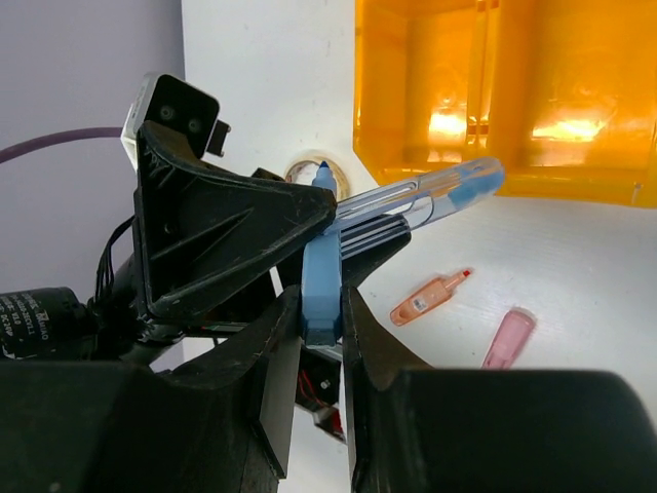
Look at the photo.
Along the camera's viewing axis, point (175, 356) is 805 mm out.
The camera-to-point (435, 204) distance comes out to 170 mm.
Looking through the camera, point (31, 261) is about 583 mm away.
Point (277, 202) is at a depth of 145 mm.
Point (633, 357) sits 340 mm from the camera.
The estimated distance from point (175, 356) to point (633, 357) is 755 mm.
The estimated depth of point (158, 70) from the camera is 673 mm.
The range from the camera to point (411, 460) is 30 mm.
